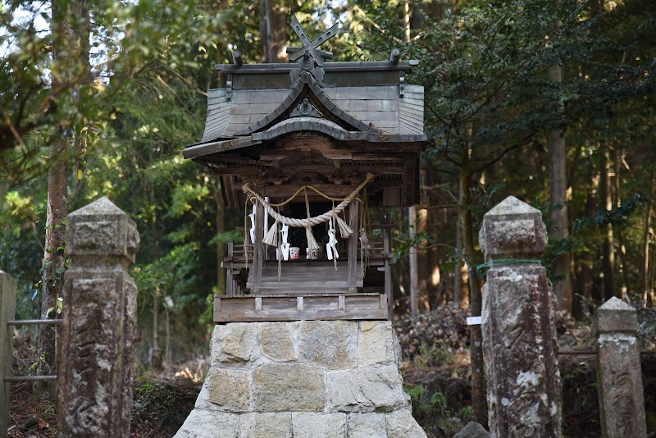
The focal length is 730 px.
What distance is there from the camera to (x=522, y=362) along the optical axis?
5.32 m

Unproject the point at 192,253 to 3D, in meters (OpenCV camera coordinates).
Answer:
(-3.40, 0.85, 18.23)

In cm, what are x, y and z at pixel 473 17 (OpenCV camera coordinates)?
(242, -335, 1212)

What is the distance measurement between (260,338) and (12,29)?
489 centimetres

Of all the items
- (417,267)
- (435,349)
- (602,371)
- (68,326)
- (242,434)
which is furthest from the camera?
(417,267)

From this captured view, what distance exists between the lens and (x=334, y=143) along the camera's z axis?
9328mm

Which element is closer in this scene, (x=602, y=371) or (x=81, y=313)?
(x=81, y=313)

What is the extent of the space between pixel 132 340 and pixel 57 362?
569mm

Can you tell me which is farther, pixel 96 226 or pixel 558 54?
pixel 558 54

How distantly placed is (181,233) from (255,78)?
8167 mm

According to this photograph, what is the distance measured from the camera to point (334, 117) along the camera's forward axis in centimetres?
946

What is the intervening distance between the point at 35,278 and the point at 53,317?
7994 mm

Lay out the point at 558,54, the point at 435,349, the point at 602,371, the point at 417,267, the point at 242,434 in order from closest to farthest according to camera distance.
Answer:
the point at 602,371, the point at 242,434, the point at 558,54, the point at 435,349, the point at 417,267

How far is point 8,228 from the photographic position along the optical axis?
13.4m

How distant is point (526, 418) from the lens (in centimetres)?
522

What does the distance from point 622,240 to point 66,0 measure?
17.6 metres

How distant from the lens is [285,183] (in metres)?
10.1

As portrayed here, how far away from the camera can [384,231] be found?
10992mm

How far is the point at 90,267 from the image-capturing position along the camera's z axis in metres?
5.69

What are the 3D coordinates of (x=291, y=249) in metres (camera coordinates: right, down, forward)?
(-0.51, 0.43, 10.24)

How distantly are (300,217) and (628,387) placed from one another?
5.80m

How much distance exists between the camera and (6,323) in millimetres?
6168

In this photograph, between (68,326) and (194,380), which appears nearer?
(68,326)
